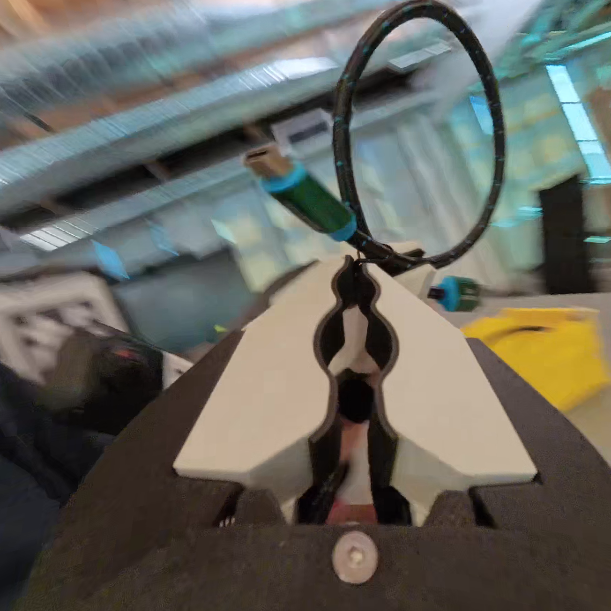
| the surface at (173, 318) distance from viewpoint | 3.936 m |
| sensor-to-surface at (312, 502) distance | 0.243 m |
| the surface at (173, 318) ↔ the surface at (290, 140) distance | 2.481 m |
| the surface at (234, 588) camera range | 0.049 m |
